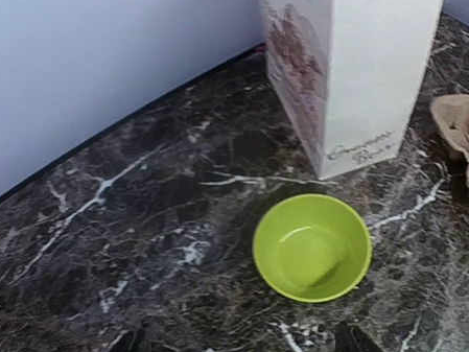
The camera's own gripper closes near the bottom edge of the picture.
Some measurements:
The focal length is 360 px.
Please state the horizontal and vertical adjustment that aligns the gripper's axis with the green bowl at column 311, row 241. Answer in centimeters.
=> Right by 7.8 centimeters, down by 14.6 centimeters
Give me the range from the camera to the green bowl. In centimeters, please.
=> About 37.0 centimeters
